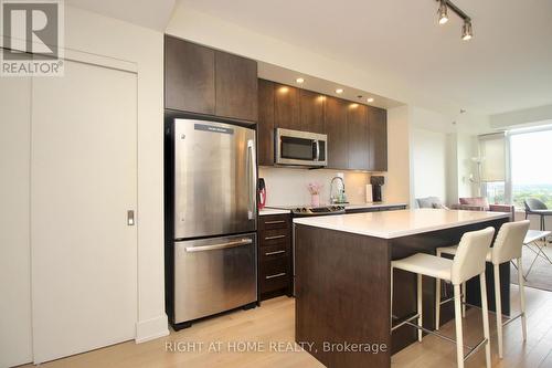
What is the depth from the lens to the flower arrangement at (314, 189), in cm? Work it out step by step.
Edge pixels: (307, 188), (322, 188)
Real span across the view ~ 23.0 cm
Span in the image = 322 - 307 = 15 px
Focal length ~ 270 px
Distance = focal length * real span / span in the image = 270 * 23.0 / 15 = 414.0 cm
